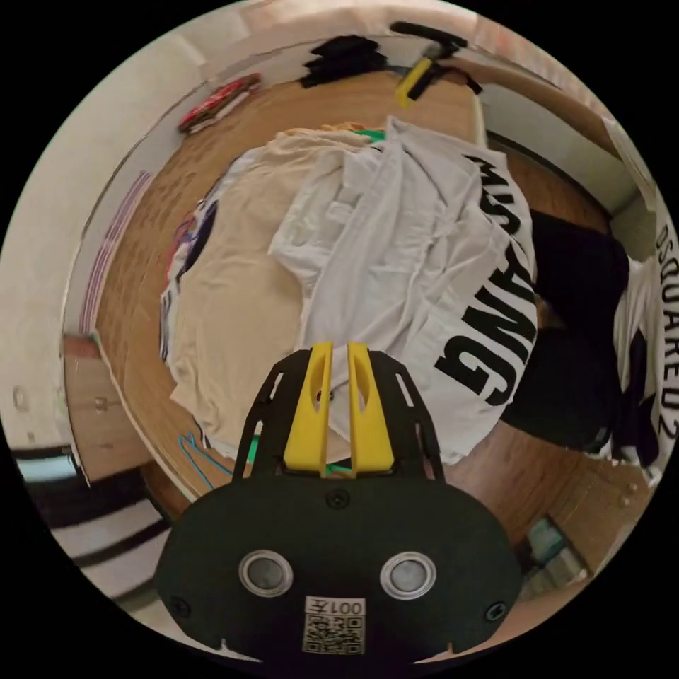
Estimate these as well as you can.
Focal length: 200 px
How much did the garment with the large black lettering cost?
Can't tell from the photo
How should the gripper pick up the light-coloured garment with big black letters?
Pinch a fold gently and lift slowly
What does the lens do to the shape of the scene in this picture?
The wide fisheye lens curves the scene into a circle with black corners.
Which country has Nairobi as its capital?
Kenya
Which has the larger depth value, pixel (494, 315) or the beige T-shirt at pixel (233, 318)?
beige T-shirt at pixel (233, 318)
Estimate how far from the lens pixel (472, 200) is. Answer in centimetres.
22.2
